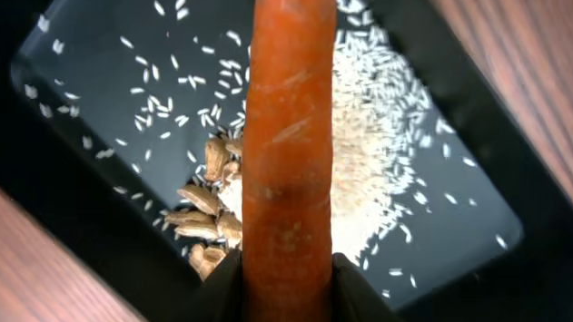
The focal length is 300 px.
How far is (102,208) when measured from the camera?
0.560ft

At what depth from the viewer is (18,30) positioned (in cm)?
14.8

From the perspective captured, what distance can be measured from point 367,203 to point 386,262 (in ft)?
0.13

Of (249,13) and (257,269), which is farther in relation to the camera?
(249,13)

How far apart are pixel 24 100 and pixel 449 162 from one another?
0.752 feet

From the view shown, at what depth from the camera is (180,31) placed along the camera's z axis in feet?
0.47

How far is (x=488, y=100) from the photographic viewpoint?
0.442 ft

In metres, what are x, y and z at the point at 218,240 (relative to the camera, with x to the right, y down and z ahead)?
(-0.040, 0.047, 0.173)

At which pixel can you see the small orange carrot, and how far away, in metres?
(287, 152), 0.071 metres

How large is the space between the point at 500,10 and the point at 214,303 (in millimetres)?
157

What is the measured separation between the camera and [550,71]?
13.0 cm

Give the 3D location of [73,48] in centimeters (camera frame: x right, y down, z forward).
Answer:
(-11.0, -5.8, 15.1)

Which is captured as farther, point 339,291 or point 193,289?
point 193,289

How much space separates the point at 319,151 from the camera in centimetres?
7.3

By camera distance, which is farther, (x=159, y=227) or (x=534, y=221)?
(x=159, y=227)

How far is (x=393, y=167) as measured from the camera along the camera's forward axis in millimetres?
148

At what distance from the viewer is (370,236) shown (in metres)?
0.16

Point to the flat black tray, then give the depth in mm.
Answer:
(109,86), 155 mm
